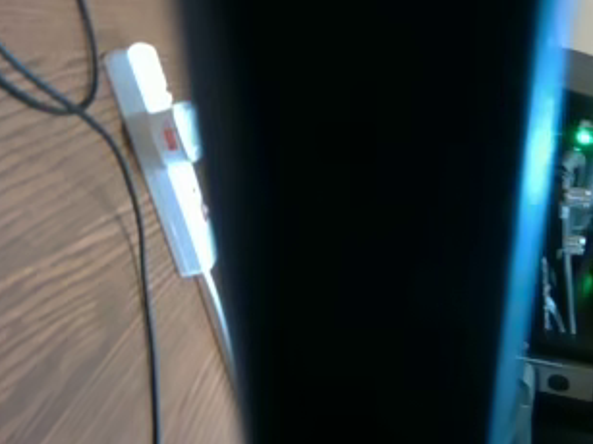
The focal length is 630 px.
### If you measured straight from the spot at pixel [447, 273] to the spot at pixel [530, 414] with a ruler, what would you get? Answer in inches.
5.1 inches.

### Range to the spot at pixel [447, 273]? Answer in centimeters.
6.4 centimeters.

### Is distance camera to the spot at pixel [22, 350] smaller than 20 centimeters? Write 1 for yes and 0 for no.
0

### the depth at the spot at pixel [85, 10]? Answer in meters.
0.515 meters.

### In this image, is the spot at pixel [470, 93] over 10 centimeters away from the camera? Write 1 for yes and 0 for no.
0

